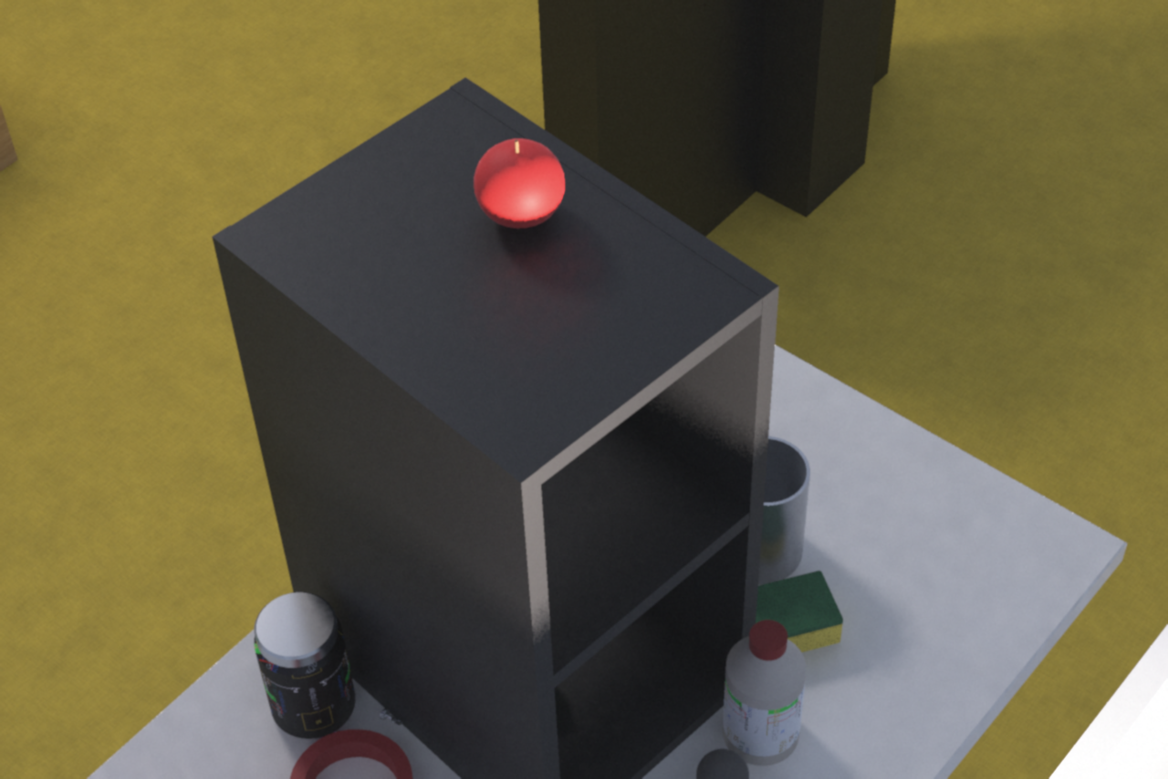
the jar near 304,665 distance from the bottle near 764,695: 37 centimetres.
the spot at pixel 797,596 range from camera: 172 centimetres.
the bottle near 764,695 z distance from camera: 157 centimetres.
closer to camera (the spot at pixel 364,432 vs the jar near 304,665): The spot at pixel 364,432.
